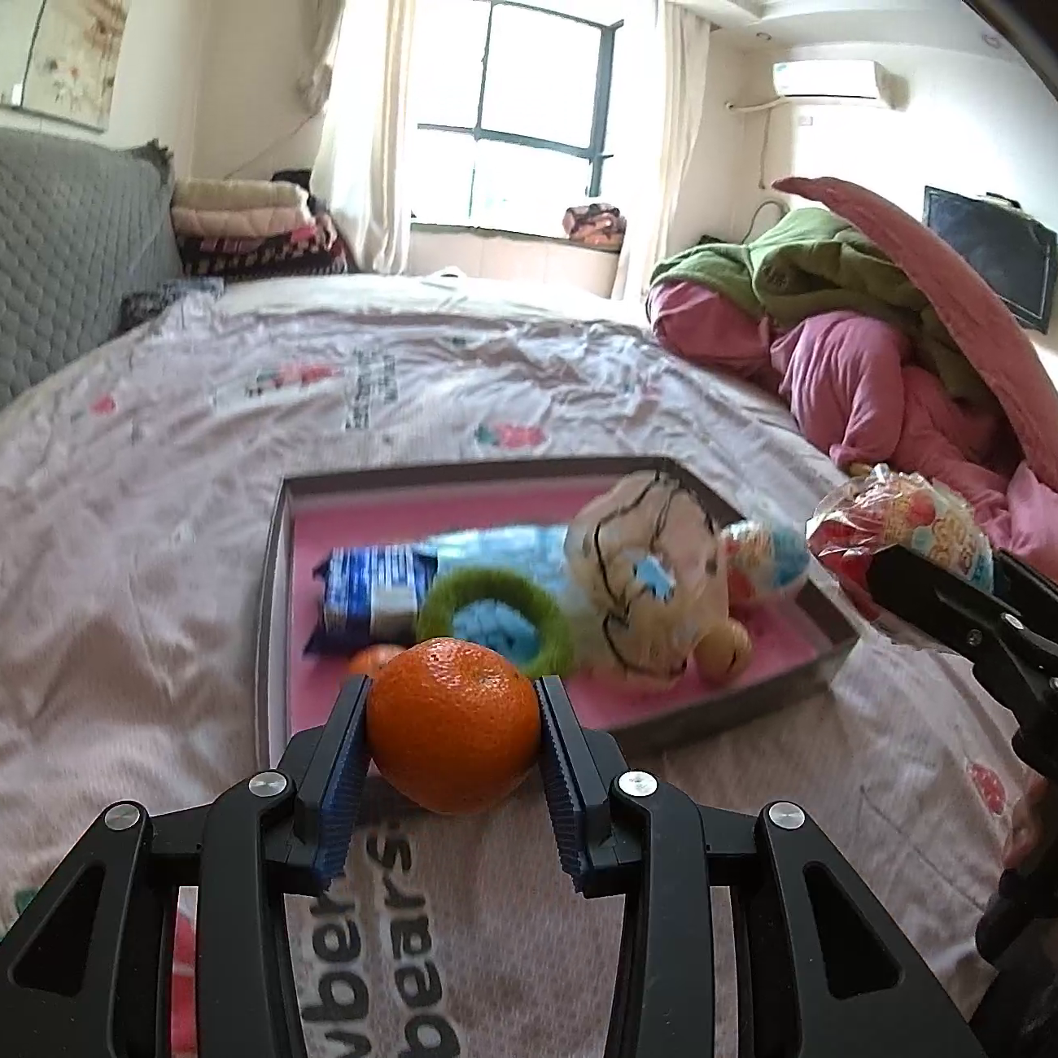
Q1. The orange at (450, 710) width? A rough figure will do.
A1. 4 cm

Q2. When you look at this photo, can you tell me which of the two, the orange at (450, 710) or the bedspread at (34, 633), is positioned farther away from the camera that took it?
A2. the bedspread

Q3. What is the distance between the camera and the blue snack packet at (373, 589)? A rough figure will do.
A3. 24 cm

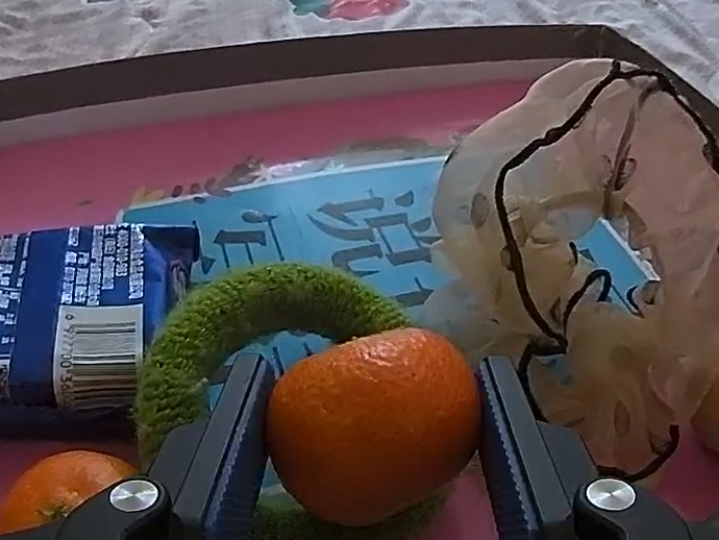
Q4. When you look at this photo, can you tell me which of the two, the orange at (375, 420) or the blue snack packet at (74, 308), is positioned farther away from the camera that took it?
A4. the blue snack packet

